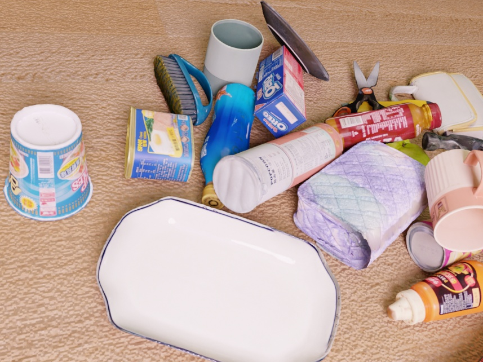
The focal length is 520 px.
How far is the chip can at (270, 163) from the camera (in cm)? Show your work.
Opposite edges: (217, 196), (335, 129)
Physical size parallel to the image plane: about 18.1 cm
Size in the image = sqrt((335 - 217)^2 + (196 - 129)^2) = 136 px
Depth = focal length * physical size / size in the image = 520 * 18.1 / 136 = 69.2 cm
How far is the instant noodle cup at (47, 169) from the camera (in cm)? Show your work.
Opposite edges: (47, 104), (47, 220)
Physical size parallel to the image plane: about 13.3 cm
Size in the image = 220 - 104 = 116 px
Depth = focal length * physical size / size in the image = 520 * 13.3 / 116 = 59.6 cm
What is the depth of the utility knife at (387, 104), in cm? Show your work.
Opposite edges: (359, 108), (426, 101)
Physical size parallel to the image plane: about 12.0 cm
Size in the image = sqrt((426 - 359)^2 + (108 - 101)^2) = 67 px
Depth = focal length * physical size / size in the image = 520 * 12.0 / 67 = 93.1 cm
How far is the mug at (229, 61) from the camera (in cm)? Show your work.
Opposite edges: (216, 21), (215, 94)
Physical size parallel to the image plane: about 11.7 cm
Size in the image = sqrt((216 - 215)^2 + (94 - 21)^2) = 73 px
Depth = focal length * physical size / size in the image = 520 * 11.7 / 73 = 83.3 cm
